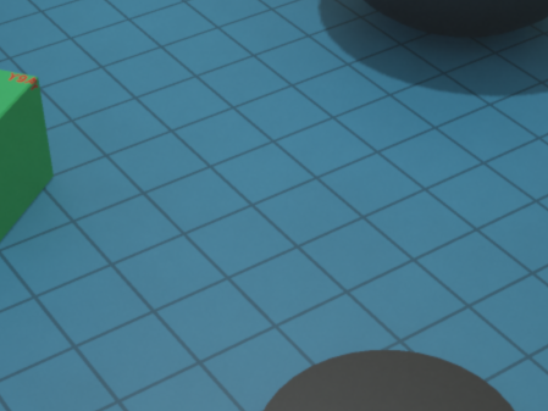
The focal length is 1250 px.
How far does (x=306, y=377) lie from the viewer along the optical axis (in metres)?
0.471

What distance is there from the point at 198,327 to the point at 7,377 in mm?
76

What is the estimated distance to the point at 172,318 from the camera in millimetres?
503

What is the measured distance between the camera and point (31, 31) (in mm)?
684

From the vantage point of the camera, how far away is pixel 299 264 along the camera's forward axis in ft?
1.735

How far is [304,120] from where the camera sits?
2.014 ft

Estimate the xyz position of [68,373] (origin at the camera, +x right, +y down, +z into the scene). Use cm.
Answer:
(-7.9, 6.5, 48.0)

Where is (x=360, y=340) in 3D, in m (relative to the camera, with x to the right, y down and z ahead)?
(0.034, 0.054, 0.492)

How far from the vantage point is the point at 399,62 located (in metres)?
0.655

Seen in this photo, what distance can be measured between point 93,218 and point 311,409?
0.152 meters

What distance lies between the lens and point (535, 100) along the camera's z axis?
62.5 cm

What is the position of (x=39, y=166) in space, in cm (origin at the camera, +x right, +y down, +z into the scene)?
(-10.5, -1.7, 56.4)

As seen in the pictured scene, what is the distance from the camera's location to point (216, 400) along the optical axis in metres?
0.468

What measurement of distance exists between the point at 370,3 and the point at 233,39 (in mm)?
77

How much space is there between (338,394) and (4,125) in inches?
7.20

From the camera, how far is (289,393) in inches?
18.29
